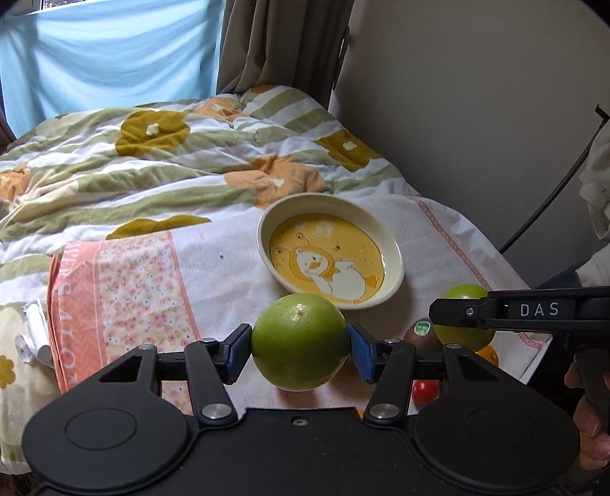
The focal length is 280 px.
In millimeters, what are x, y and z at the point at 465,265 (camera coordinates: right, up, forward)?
(298, -1, 456)

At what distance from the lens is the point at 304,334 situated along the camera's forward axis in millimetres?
125

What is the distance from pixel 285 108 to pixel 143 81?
75.6cm

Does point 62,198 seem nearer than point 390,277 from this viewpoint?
No

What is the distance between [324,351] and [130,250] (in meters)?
0.315

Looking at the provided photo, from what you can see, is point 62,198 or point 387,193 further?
point 387,193

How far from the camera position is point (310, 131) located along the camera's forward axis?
1041 mm

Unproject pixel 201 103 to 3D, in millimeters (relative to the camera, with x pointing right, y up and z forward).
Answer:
(-427, 687, 1023)

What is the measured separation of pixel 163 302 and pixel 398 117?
3.858ft

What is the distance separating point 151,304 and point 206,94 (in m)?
1.361

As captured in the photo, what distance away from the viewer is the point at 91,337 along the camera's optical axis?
0.244 m

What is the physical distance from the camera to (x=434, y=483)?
3.7 centimetres

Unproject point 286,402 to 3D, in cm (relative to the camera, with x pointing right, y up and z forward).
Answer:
(-1.4, -13.6, 25.9)

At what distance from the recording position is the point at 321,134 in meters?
1.030

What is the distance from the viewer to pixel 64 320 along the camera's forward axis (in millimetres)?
238

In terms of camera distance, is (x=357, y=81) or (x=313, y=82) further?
(x=313, y=82)

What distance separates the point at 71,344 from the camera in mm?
229

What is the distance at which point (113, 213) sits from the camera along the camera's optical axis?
0.601m

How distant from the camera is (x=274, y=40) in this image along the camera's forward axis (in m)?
0.930

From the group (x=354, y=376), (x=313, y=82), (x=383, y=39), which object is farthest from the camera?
(x=313, y=82)

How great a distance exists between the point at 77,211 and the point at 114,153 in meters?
0.250

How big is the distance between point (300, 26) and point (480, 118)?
872mm

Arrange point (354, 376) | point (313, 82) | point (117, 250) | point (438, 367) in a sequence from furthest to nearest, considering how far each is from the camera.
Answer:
point (313, 82)
point (117, 250)
point (354, 376)
point (438, 367)
